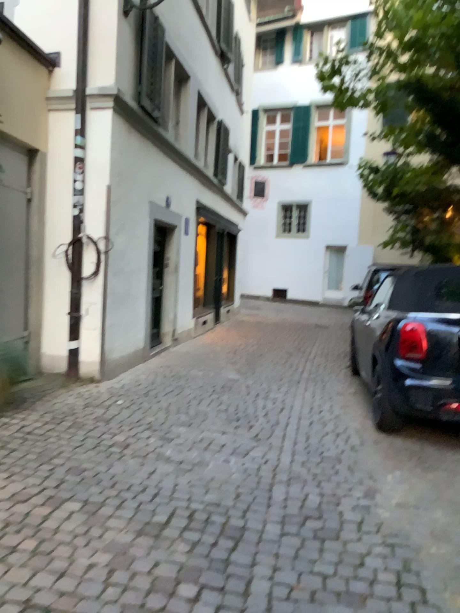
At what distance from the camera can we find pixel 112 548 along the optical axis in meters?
2.29

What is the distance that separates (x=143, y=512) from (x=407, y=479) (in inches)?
67.3

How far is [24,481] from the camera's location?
2.89 meters

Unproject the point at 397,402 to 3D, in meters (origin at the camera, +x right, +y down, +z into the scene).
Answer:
(1.29, 0.79, 3.89)

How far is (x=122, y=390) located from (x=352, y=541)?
9.88 ft

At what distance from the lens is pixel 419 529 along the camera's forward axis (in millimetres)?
2623

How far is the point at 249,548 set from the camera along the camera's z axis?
2395mm

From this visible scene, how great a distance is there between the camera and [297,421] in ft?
14.6

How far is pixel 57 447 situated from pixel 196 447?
948 millimetres

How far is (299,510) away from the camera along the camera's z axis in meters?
2.80

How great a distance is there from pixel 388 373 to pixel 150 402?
83.0 inches

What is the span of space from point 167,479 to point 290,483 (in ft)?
2.46

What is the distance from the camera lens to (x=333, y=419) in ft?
15.0

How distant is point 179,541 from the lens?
240 cm

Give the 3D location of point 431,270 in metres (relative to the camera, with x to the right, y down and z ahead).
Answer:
(1.70, -0.25, 4.27)

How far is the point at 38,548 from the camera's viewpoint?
88.3 inches

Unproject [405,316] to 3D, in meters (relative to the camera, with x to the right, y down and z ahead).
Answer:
(1.40, 0.13, 4.04)
